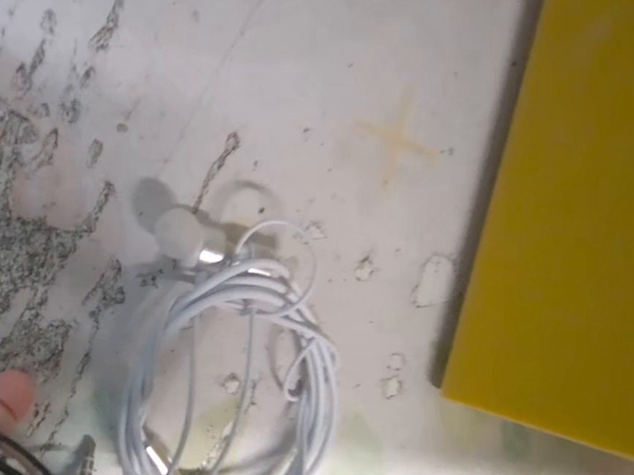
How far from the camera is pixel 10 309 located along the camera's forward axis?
109 millimetres

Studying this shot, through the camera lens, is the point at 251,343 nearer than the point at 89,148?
No

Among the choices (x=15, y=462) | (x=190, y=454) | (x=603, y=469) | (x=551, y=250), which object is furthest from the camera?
(x=603, y=469)

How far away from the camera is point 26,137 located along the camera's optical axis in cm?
11.3

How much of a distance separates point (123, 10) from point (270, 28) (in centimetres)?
4.4

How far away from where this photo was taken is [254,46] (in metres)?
0.152

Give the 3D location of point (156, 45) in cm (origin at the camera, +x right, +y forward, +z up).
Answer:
(-4.3, 13.4, 4.9)

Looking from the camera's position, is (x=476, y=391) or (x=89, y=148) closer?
(x=89, y=148)

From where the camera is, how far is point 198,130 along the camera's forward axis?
141 millimetres

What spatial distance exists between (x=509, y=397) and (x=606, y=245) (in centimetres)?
4.7

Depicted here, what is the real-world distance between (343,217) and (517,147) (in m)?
0.065

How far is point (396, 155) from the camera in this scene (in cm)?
18.3

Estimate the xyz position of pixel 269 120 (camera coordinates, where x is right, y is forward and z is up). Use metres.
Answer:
(-0.015, 0.155, 0.032)

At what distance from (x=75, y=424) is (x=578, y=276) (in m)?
0.149

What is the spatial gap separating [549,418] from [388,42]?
0.116 metres

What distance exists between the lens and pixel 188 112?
14.0cm

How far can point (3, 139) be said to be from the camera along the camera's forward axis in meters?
0.109

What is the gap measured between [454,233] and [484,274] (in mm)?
16

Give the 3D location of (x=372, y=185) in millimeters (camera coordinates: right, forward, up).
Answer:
(15, 178, 15)

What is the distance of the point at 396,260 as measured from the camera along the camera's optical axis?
0.184 meters

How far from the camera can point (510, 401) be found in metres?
0.175

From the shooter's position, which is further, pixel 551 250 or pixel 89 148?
pixel 551 250

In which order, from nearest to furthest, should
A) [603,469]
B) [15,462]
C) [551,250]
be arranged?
[15,462] < [551,250] < [603,469]
